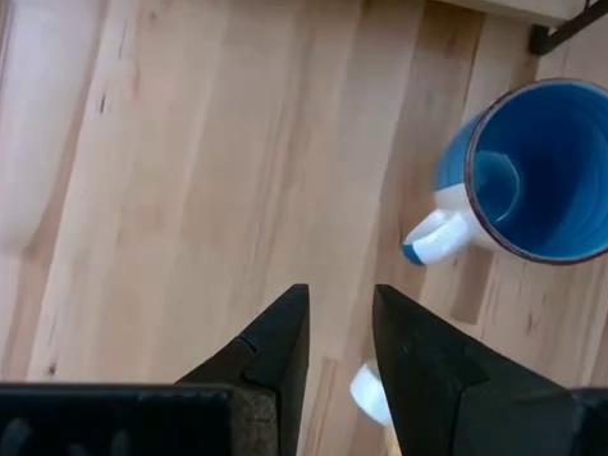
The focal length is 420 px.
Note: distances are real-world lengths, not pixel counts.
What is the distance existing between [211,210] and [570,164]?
22.8cm

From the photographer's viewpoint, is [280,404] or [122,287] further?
[122,287]

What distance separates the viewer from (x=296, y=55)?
11.62 inches

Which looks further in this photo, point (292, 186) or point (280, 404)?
point (292, 186)

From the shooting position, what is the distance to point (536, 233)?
0.790ft

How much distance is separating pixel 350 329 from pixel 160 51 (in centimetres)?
24.1

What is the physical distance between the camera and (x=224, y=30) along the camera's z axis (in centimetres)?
29.7

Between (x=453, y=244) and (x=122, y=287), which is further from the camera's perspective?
(x=122, y=287)

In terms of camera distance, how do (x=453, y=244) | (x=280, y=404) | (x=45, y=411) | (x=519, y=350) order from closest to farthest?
(x=45, y=411) < (x=280, y=404) < (x=453, y=244) < (x=519, y=350)

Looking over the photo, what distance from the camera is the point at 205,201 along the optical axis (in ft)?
0.979

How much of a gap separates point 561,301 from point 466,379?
279mm

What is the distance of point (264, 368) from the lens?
0.063 meters

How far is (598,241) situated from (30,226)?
1.174 feet

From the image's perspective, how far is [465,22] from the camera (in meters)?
0.290

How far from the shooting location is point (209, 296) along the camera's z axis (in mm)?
299

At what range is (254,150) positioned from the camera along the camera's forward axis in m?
0.297

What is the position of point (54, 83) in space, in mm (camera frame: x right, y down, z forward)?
(-181, -105, 302)

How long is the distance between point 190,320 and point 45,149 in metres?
0.164

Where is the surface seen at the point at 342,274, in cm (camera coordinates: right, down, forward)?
(2.7, 3.3, 29.5)

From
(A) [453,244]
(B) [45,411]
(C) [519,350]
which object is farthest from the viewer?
(C) [519,350]

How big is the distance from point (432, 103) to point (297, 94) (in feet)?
0.312

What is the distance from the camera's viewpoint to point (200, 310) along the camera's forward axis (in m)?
0.299

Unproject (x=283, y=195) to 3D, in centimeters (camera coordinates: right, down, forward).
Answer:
(-1.4, -2.3, 29.6)
